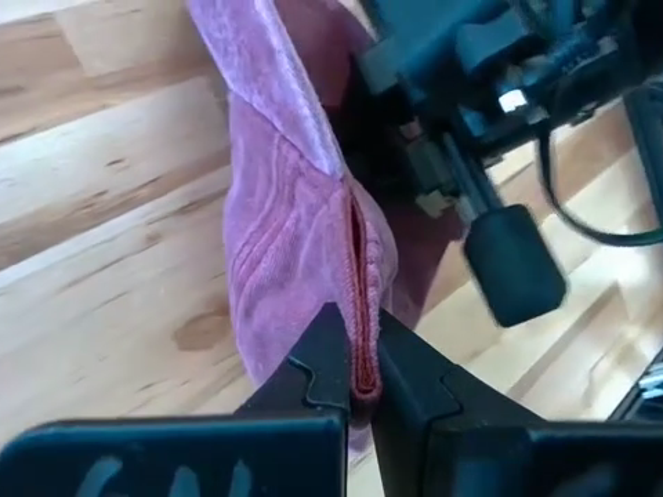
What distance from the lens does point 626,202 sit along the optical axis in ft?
1.339

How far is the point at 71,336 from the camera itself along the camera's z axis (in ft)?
0.625

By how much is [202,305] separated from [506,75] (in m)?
0.164

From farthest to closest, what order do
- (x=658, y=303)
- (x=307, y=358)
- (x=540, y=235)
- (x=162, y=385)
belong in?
(x=658, y=303)
(x=162, y=385)
(x=540, y=235)
(x=307, y=358)

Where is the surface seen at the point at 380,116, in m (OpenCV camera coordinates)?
(0.021, -0.058, 0.198)

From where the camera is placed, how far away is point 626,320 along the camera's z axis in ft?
1.329

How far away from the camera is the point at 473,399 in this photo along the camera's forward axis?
6.4cm

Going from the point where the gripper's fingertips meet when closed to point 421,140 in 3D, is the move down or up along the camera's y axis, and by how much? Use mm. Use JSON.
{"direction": "up", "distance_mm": 64}

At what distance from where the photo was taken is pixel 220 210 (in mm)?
224

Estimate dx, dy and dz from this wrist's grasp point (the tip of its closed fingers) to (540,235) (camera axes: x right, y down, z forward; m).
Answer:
(0.067, -0.025, 0.053)

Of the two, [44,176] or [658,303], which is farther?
[658,303]

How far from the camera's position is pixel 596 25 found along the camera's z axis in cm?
14.8

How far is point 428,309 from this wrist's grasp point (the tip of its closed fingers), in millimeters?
189

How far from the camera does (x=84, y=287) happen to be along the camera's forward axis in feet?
0.635

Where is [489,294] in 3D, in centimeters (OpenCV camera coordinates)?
(5.7, 1.7, 16.1)

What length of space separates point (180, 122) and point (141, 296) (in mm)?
85

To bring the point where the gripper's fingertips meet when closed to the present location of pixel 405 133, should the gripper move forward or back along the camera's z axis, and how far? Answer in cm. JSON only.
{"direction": "forward", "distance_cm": 8.4}

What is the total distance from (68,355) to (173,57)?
145 millimetres

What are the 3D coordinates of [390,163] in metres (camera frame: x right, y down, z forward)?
(0.026, -0.038, 0.203)

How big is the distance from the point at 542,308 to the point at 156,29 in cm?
20.7

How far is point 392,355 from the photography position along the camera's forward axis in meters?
0.079

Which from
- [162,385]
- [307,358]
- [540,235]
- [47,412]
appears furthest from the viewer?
[162,385]

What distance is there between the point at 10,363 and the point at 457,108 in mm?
205

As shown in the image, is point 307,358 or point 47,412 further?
point 47,412

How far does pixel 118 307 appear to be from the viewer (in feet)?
0.656

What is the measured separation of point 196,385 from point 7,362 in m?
0.079

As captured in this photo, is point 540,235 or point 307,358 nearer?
point 307,358
